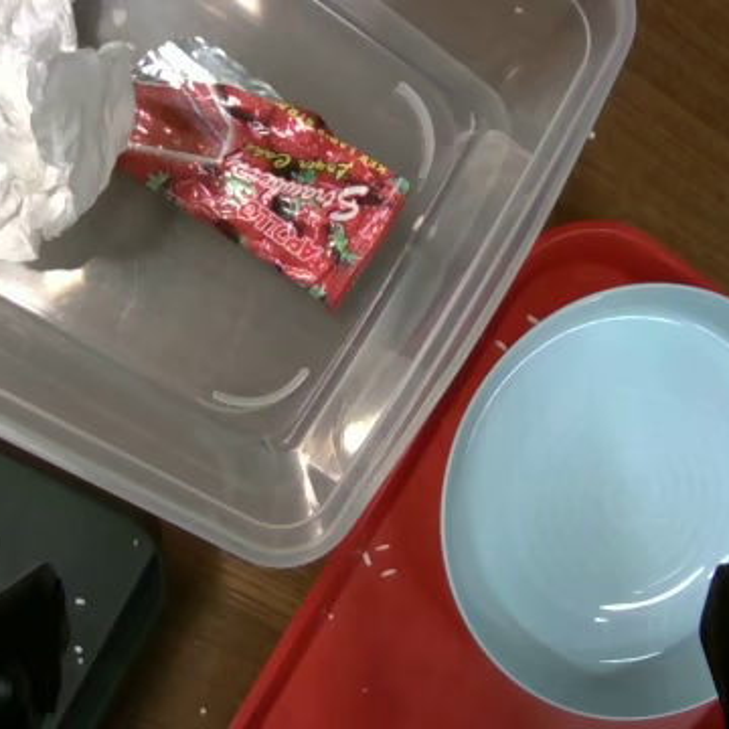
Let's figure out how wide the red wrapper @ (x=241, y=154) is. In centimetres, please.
5.1 centimetres
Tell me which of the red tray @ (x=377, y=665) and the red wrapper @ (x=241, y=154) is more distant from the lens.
the red tray
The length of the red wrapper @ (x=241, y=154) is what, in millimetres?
98 millimetres
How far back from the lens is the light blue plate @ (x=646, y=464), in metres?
0.294 metres
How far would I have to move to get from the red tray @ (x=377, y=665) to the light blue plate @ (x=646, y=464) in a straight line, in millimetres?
147 millimetres
